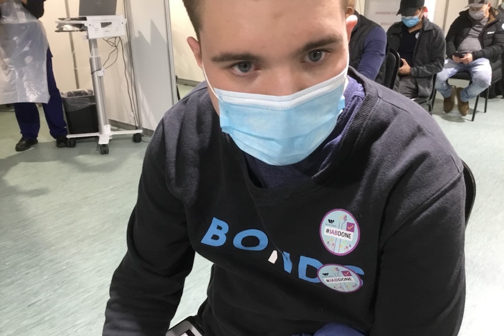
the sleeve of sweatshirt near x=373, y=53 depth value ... 14 ft
